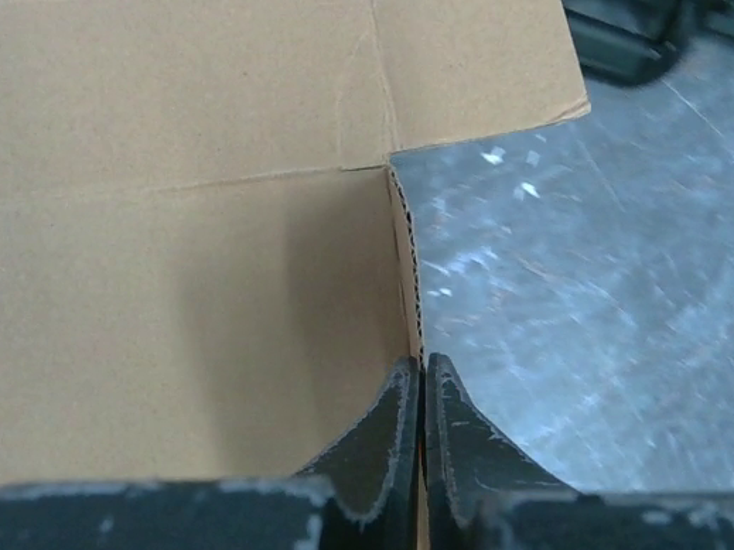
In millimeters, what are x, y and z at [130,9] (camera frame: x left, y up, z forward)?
(86, 97, 236)

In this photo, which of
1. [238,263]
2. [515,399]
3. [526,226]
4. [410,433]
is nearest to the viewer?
[410,433]

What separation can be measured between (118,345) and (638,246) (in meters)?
0.253

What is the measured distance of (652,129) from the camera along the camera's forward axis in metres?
0.333

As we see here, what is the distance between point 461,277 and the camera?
28.9 centimetres

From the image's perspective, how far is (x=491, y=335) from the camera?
0.286 meters

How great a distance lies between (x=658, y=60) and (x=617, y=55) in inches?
0.92

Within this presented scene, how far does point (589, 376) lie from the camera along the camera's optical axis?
29.2 cm

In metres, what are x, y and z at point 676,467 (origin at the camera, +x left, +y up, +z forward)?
(-0.157, -0.098, 0.292)

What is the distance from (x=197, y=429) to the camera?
217 mm

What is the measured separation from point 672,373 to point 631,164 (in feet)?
0.379

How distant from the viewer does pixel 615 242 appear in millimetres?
312

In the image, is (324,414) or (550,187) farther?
(550,187)

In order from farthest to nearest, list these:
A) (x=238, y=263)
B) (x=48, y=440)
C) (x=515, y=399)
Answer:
1. (x=515, y=399)
2. (x=238, y=263)
3. (x=48, y=440)

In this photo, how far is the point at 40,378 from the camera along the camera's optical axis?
0.204 m

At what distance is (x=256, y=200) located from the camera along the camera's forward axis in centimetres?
23.8

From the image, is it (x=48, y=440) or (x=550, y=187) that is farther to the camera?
(x=550, y=187)

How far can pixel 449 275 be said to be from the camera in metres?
0.288

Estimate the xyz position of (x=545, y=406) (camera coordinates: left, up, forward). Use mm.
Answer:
(-85, -63, 284)

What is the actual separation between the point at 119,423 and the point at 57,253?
0.061 meters

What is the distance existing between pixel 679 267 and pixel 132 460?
0.913 ft

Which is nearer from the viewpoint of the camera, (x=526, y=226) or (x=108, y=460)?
(x=108, y=460)

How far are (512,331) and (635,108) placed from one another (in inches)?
6.04
